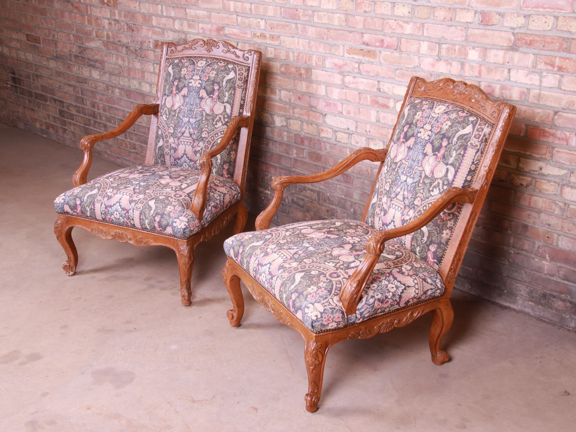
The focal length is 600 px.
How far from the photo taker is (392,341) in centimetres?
260

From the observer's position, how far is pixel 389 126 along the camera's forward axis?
2.97 metres

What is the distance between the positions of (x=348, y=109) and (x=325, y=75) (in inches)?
8.7

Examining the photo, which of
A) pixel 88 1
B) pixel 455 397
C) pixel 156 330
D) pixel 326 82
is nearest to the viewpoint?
pixel 455 397

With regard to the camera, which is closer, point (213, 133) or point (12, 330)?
point (12, 330)

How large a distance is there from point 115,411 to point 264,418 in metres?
0.54

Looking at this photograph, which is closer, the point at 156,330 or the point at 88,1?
the point at 156,330

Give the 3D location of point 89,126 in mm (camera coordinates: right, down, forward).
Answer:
(-1615, -730, 4866)

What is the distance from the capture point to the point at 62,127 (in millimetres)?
5154

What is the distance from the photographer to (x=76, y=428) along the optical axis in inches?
81.4

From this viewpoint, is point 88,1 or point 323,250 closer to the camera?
point 323,250

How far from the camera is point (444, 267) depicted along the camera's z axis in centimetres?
232

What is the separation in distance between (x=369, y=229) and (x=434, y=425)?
31.5 inches

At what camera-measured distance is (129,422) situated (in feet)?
6.87

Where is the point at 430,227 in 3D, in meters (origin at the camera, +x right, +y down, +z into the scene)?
(0.56, 0.04, 2.37)

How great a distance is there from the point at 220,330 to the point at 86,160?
3.90 feet

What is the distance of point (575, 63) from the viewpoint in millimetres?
2342

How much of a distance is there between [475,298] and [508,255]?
29cm

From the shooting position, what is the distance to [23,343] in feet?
8.33

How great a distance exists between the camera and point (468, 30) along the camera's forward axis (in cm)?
257

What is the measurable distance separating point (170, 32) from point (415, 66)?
5.93 feet

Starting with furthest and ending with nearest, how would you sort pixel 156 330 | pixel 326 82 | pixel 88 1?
pixel 88 1 > pixel 326 82 > pixel 156 330

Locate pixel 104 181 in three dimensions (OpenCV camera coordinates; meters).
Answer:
(-0.90, -0.17, 2.95)
